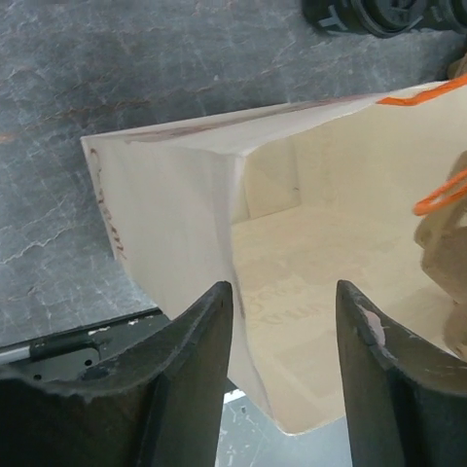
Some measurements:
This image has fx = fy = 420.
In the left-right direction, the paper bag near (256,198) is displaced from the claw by 2.9 cm left.
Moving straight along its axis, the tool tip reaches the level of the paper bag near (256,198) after 22.7 cm.
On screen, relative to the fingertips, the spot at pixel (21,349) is lower.
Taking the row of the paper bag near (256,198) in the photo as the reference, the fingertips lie below it.
